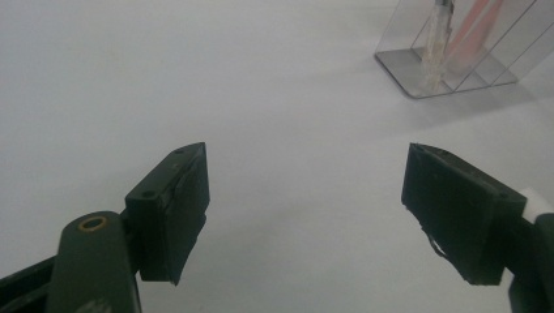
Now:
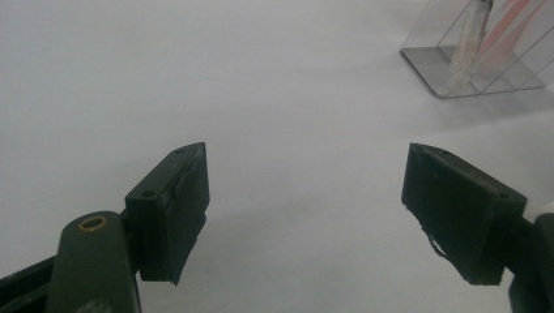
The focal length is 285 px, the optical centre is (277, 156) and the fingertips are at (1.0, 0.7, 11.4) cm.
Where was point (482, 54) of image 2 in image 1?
[450, 52]
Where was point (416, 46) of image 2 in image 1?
[389, 49]
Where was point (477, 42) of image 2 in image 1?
[444, 40]
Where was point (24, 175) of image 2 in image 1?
[22, 185]
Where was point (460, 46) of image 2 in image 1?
[427, 47]
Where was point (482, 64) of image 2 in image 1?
[452, 62]
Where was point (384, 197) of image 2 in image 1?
[375, 200]
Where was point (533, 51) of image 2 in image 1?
[503, 44]
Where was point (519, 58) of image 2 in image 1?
[488, 52]
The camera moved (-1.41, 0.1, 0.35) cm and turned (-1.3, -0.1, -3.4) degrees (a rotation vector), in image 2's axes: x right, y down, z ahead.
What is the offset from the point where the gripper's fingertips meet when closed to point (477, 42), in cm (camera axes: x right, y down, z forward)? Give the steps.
In image 1: (444, 40)
Lens distortion: small
Without the rotation = (444, 40) rotated by (1.3, 0.1, 3.4) degrees = (453, 43)
Parallax in x = 453 - 477 = -24 px
Pixels from centre = 453 - 277 = 176 px
Depth = (focal length * move right - pixels from centre * move ahead) / parallax = (285 * (-1.41) - 176 * 0.35) / (-24) = (-401.85 - 61.6) / (-24) = -463.45 / (-24) = 19.3 cm
Right of the camera: about 13.8 cm
Down from the camera: about -7.9 cm
From the fingertips = (right, down, depth) - fingertips = (13.8, -7.9, 19.3) - (1.0, 0.7, 11.4) = (12.8, -8.6, 7.9) cm
Would the fingertips close on that exact spot? no
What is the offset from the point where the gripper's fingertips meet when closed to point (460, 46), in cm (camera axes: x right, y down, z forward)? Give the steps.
In image 1: (427, 47)
Lens distortion: small
Without the rotation = (427, 47) rotated by (1.3, 0.1, 3.4) degrees = (435, 49)
Parallax in x = 435 - 460 = -25 px
Pixels from centre = 435 - 277 = 158 px
Depth = (focal length * move right - pixels from centre * move ahead) / parallax = (285 * (-1.41) - 158 * 0.35) / (-25) = (-401.85 - 55.3) / (-25) = -457.15 / (-25) = 18.3 cm
Right of the camera: about 11.9 cm
Down from the camera: about -7.2 cm
From the fingertips = (right, down, depth) - fingertips = (11.9, -7.2, 18.3) - (1.0, 0.7, 11.4) = (10.9, -7.9, 6.9) cm
Would the fingertips close on that exact spot? no
